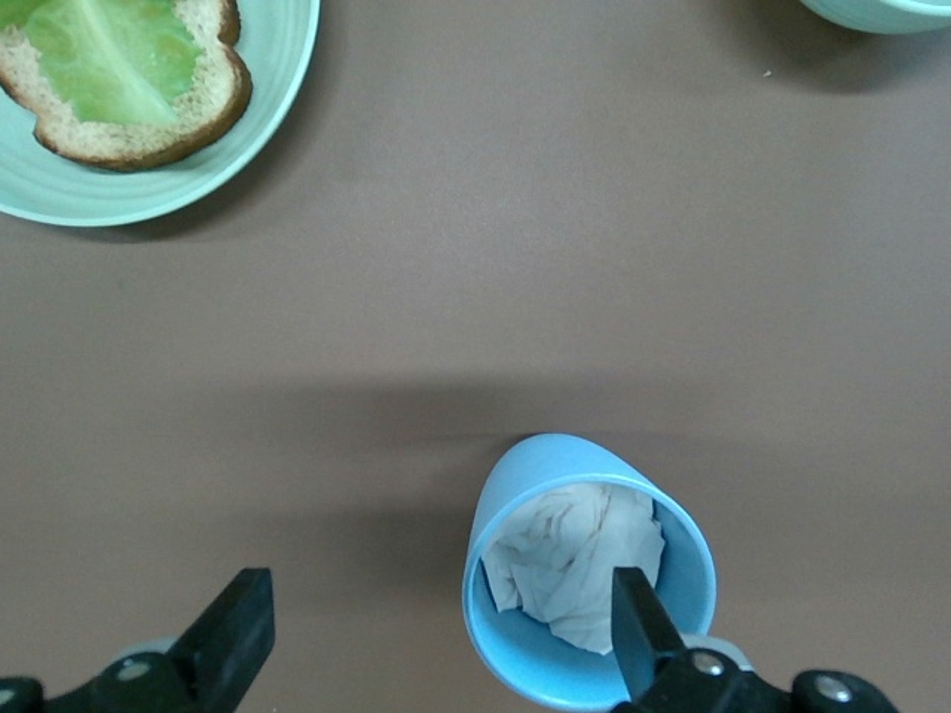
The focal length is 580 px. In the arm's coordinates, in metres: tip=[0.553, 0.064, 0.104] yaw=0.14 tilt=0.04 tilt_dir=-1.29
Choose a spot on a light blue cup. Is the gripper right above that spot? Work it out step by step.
Light blue cup: pixel (556, 675)
Spot straight below the gripper: (457, 462)
Gap right in the image ~ 0.035 m
Gap up in the image ~ -0.049 m
Image right, in the arm's axes = (cos(yaw), sin(yaw)) = (cos(0.14), sin(0.14)) = (0.990, 0.140)
Image up, in the arm's axes = (-sin(yaw), cos(yaw)) = (-0.140, 0.990)
Move = gap right * image right + gap up * image up = 0.035 * (0.990, 0.140) + (-0.049) * (-0.140, 0.990) = (0.042, -0.044) m
Goal = tip + move = (0.553, 0.064) + (0.042, -0.044) = (0.595, 0.020) m
Distance to move = sqrt(0.042**2 + (-0.044)**2) = 0.061 m
Lined up (within 0.02 m)? 0.061 >= 0.02, so no
